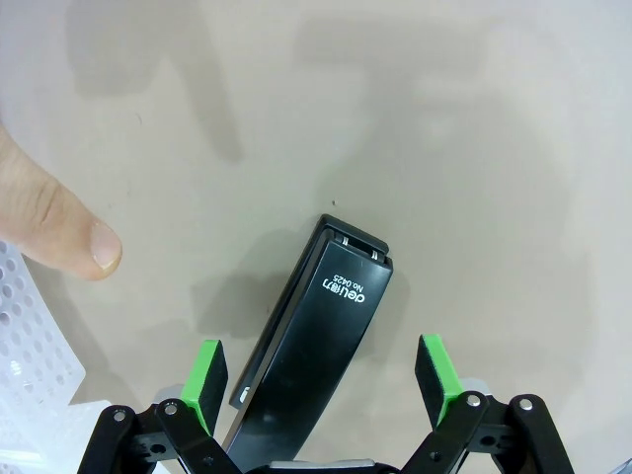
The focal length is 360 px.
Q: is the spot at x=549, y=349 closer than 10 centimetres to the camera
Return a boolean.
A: False
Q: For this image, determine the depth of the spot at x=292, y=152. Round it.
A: The camera is 15 centimetres from the spot at x=292, y=152.
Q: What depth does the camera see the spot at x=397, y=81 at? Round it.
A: It's roughly 13 centimetres from the lens.
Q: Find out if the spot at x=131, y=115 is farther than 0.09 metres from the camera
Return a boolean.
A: True
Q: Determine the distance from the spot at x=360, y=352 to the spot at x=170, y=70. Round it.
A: It comes to 16 centimetres.
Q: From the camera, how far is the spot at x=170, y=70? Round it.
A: It's about 13 centimetres away.
